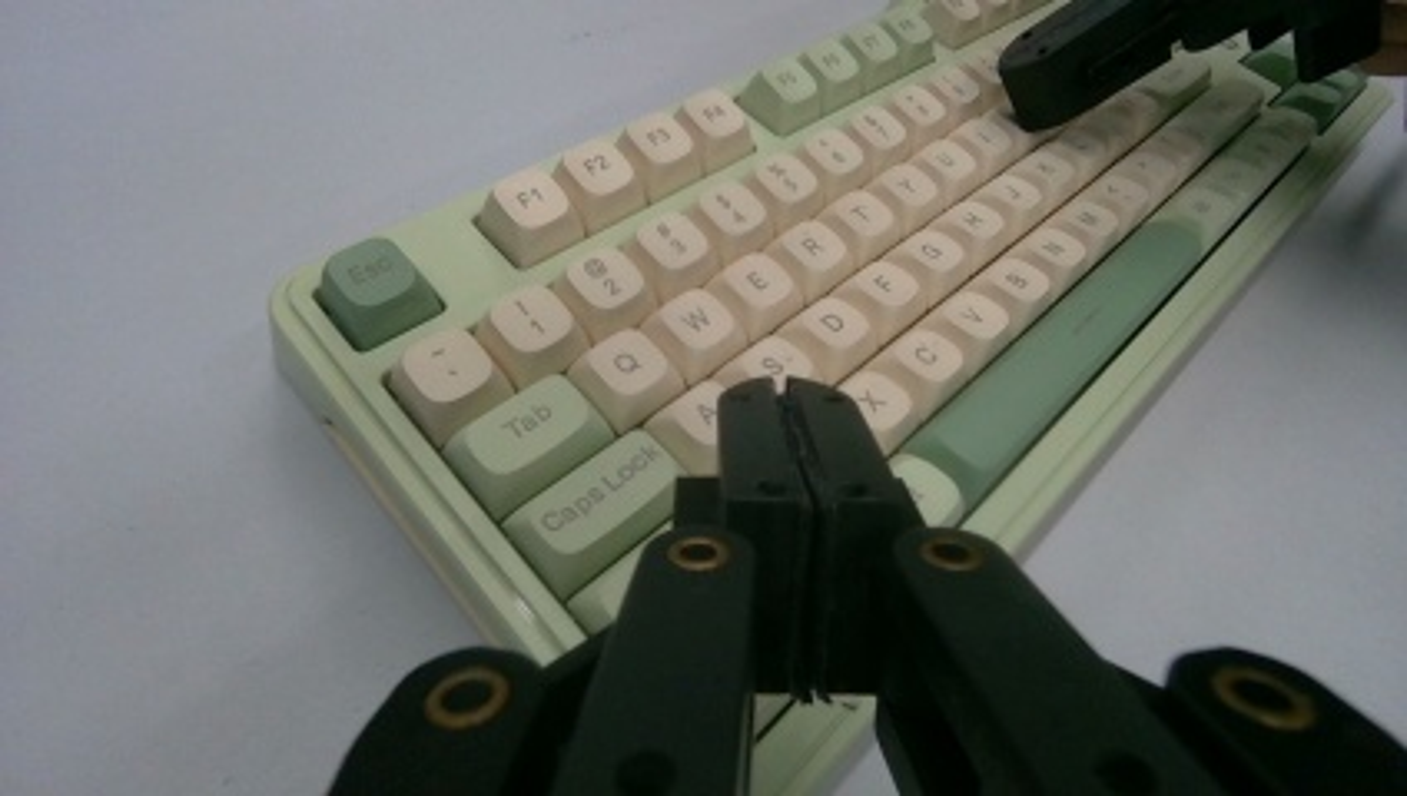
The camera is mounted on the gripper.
If you measured from the camera, would the green Esc key or the keyboard be closer? Answer: the green Esc key
Before I do anything, I need to know how wide the green Esc key is. Answer: 19mm
